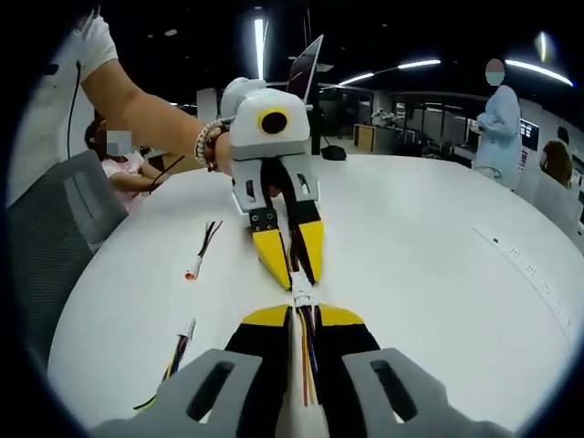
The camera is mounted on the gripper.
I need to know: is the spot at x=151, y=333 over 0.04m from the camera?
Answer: yes
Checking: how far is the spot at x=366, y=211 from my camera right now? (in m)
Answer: 0.252
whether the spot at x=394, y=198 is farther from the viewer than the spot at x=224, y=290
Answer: yes
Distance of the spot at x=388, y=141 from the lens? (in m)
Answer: 4.288
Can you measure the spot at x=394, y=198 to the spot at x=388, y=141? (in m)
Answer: 4.966
